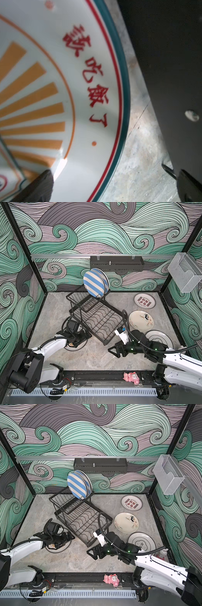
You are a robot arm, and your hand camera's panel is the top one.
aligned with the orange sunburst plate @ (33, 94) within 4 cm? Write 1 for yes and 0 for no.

0

